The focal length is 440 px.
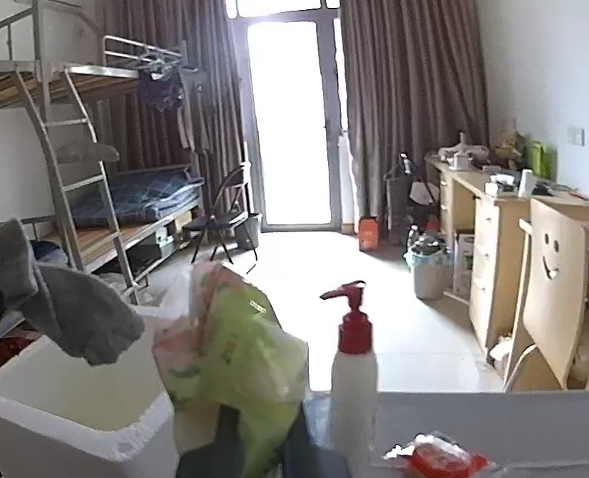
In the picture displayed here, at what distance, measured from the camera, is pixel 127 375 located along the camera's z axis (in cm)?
37.3

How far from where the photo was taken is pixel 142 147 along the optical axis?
390.5cm

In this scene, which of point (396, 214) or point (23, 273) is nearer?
point (23, 273)

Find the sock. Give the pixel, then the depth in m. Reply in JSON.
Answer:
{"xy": [73, 308], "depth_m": 0.194}

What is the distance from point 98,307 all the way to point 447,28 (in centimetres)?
384.9

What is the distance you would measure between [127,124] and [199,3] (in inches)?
52.21

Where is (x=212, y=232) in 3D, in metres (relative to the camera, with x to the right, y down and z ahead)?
(-0.683, -0.059, 3.645)

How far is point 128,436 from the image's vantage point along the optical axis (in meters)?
0.21

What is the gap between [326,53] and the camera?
364.9cm

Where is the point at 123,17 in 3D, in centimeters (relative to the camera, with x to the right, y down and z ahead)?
(-156.8, -218.9, 358.4)

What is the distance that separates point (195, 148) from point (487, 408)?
3498 mm

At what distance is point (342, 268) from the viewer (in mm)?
3084

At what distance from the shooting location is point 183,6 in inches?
137.01

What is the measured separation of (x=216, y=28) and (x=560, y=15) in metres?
2.77

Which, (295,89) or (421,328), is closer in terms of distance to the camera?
(421,328)

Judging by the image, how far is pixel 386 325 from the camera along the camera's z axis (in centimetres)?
225.7

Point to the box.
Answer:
[66,421]

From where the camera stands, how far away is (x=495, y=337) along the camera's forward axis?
1.79 metres
